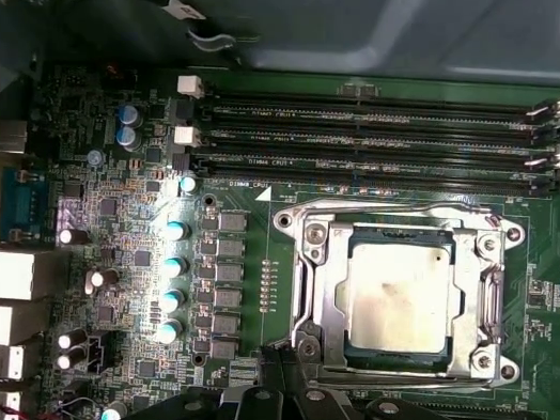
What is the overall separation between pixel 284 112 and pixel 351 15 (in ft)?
0.16

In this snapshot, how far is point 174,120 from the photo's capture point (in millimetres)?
180

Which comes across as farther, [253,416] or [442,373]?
[442,373]

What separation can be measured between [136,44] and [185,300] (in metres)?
0.10

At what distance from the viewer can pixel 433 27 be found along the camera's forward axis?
14.4 cm

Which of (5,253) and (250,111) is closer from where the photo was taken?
(5,253)

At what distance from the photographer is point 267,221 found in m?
0.18

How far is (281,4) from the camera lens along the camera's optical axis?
0.14m

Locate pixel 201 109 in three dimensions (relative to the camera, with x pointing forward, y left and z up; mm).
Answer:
(167, 31, 40)

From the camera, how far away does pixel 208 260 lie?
0.574ft

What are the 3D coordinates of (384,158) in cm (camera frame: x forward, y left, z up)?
(17.9, -4.3, 2.1)

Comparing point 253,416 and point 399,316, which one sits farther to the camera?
point 399,316

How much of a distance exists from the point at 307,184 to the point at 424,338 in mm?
77

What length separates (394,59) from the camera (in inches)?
6.67

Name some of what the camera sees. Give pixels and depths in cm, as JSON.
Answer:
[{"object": "cpu cover", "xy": [482, 295], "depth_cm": 17.1}]

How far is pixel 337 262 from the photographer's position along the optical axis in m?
0.17

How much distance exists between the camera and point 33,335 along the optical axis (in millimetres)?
161

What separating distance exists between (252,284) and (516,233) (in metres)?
0.11
